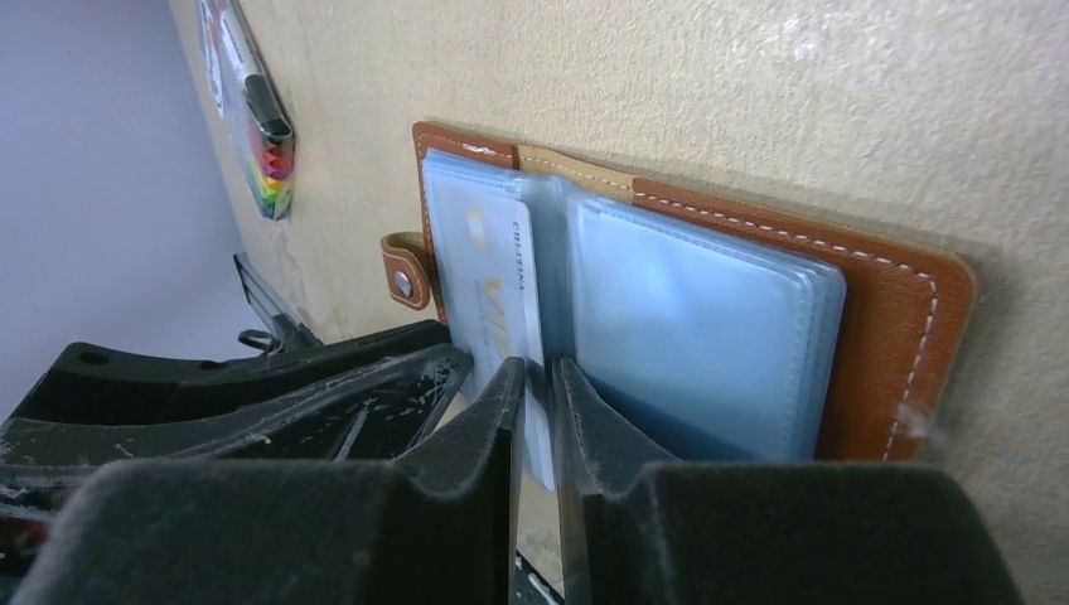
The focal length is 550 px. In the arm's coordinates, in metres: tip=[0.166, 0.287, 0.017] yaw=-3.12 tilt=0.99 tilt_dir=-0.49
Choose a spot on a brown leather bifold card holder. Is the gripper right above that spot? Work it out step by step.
Brown leather bifold card holder: pixel (910, 282)
Where the gripper would land: (538, 367)
Offset right in the picture ~ 0.077 m
Offset up in the picture ~ 0.050 m
Picture right, in the arm's axes = (cos(yaw), sin(yaw)) = (cos(-3.12), sin(-3.12)) = (-1.000, -0.022)
Picture up, in the arm's axes = (-sin(yaw), cos(yaw)) = (0.022, -1.000)
Move = offset right * picture right + offset up * picture up = 0.077 * (-1.000, -0.022) + 0.050 * (0.022, -1.000) = (-0.076, -0.052) m
Goal = tip + move = (0.166, 0.287) + (-0.076, -0.052) = (0.090, 0.235) m
Length of the move = sqrt((-0.076)**2 + (-0.052)**2) = 0.092 m
Lined up (within 0.02 m)? 0.092 >= 0.02, so no
